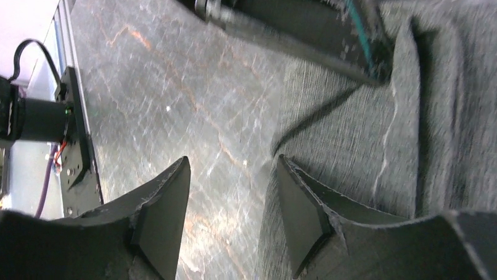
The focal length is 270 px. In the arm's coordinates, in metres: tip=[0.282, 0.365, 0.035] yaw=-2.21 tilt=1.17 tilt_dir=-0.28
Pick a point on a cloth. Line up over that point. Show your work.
Cloth: at (396, 142)
Going straight down, the gripper lands at: (262, 164)
Offset right in the image: about 0.076 m
Offset up in the image: about 0.008 m
Image right, in the arm's axes = (cos(yaw), sin(yaw)) = (cos(-2.21), sin(-2.21)) = (-0.597, -0.803)
Image up, in the arm's axes = (-sin(yaw), cos(yaw)) = (0.803, -0.597)
Move = offset right * image right + offset up * image up = 0.076 * (-0.597, -0.803) + 0.008 * (0.803, -0.597) = (-0.039, -0.066) m
New position = tip + move = (0.282, 0.365) + (-0.039, -0.066) = (0.243, 0.299) m
Distance to move = sqrt((-0.039)^2 + (-0.066)^2) = 0.077 m
Lined up to begin with (within 0.02 m)? 0.077 >= 0.02, so no
